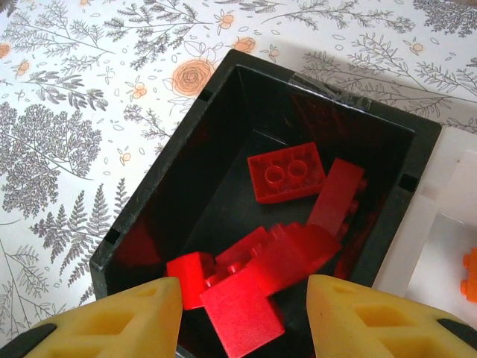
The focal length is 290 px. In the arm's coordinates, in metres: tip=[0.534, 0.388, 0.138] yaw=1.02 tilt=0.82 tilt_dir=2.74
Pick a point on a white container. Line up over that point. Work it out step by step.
White container: pixel (421, 270)
Where the gripper would land: (263, 290)
Error right in the picture: about 0.098 m
Error up in the picture: about 0.010 m
Picture right, in the arm's axes = (cos(yaw), sin(yaw)) = (cos(1.02), sin(1.02)) = (0.523, 0.852)
Picture up, in the arm's axes = (-sin(yaw), cos(yaw)) = (-0.852, 0.523)
Move = error right * picture right + error up * picture up = 0.098 * (0.523, 0.852) + 0.010 * (-0.852, 0.523) = (0.043, 0.089) m
Target = tip + move = (0.534, 0.388) + (0.043, 0.089) = (0.577, 0.477) m
Distance to move = sqrt(0.043^2 + 0.089^2) = 0.099 m
Lined up already (within 0.02 m)? 0.099 >= 0.02, so no
